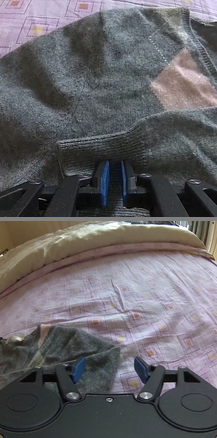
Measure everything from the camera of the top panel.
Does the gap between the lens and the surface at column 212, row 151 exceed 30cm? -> No
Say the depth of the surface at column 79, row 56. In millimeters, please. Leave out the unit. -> 185
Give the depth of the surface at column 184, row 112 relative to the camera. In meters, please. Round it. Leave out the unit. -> 0.16
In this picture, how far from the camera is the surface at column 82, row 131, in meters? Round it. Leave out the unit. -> 0.16
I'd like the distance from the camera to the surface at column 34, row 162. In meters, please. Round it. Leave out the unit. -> 0.15
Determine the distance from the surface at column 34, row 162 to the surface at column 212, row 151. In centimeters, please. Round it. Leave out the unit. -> 13
